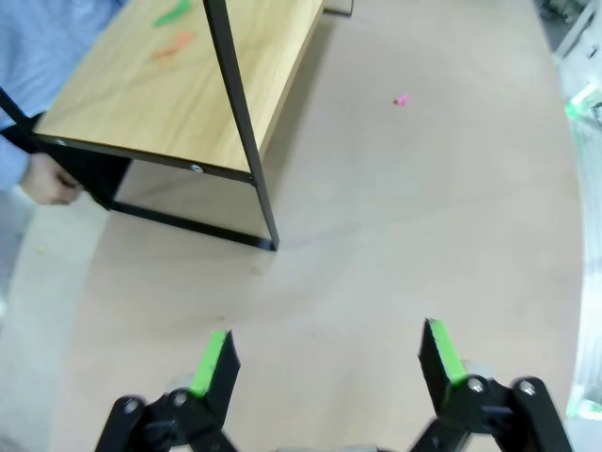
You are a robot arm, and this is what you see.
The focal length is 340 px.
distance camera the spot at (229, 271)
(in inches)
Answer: 13.2 in
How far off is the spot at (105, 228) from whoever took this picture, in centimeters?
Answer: 34.7 cm
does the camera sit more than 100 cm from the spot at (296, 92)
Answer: no
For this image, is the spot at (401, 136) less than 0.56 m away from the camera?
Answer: yes
